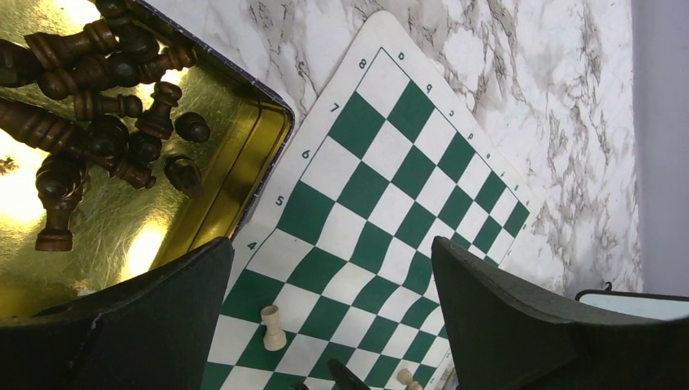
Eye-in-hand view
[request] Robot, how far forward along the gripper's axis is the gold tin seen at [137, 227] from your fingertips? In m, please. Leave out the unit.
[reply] 0.034
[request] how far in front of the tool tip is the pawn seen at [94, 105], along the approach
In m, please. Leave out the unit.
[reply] 0.054
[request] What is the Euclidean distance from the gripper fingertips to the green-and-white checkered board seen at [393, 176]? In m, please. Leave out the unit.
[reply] 0.154
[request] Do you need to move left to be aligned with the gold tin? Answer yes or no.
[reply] Yes.
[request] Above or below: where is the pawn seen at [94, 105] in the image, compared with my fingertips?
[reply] Above.
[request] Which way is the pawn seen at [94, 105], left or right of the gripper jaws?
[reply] left
